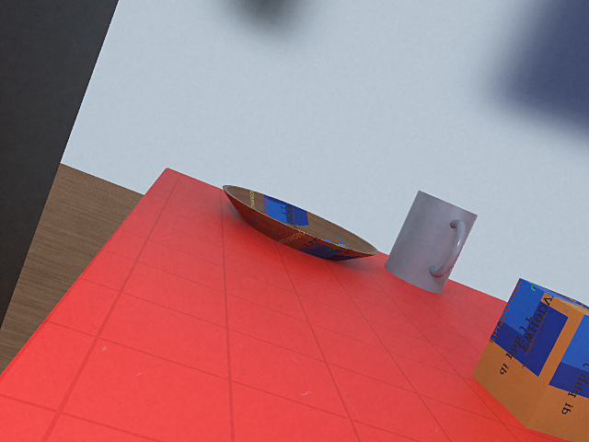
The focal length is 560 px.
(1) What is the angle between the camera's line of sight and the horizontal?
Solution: 8 deg
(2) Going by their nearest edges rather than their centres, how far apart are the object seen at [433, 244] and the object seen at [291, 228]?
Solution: 0.039m
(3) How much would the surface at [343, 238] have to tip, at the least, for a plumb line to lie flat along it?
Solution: 55 deg
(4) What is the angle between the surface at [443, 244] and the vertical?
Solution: 0 deg
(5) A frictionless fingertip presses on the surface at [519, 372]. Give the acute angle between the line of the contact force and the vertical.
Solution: 90 deg
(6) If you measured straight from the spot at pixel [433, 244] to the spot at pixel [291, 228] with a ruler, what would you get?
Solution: 0.202m
